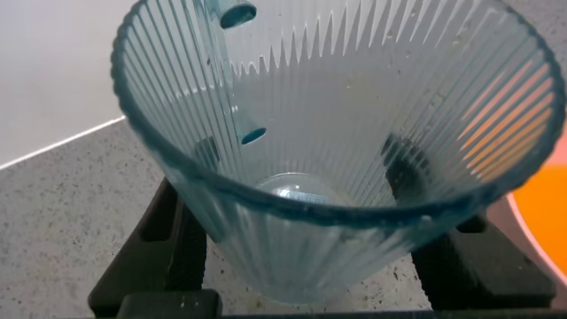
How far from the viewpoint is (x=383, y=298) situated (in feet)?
0.58

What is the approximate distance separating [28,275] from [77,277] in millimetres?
40

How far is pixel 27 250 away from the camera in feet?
0.73

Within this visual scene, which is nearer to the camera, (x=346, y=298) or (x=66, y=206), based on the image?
(x=346, y=298)

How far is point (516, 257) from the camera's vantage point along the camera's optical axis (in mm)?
67

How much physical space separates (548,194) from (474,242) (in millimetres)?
157

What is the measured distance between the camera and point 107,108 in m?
0.30

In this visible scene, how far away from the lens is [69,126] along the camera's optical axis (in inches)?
11.37

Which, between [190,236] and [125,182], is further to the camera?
[125,182]

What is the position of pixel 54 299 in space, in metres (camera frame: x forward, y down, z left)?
(0.197, 0.098, 0.155)

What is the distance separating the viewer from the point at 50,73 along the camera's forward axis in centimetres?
25.3

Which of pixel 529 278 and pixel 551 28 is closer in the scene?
pixel 529 278

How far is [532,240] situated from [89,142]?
349mm

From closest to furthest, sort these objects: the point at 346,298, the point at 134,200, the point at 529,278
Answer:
the point at 529,278 < the point at 346,298 < the point at 134,200

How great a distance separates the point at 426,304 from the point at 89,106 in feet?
1.09

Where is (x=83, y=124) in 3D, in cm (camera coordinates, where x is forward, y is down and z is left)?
(29.5, -3.5, 20.2)

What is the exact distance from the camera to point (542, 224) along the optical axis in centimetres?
16.7

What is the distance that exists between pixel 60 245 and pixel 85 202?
3.9cm

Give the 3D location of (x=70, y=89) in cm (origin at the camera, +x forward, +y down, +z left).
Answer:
(26.9, -6.5, 19.7)

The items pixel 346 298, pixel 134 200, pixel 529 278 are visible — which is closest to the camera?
pixel 529 278

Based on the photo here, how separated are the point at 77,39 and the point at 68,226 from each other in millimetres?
160

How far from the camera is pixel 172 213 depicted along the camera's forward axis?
8.0 cm

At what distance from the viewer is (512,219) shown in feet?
0.42
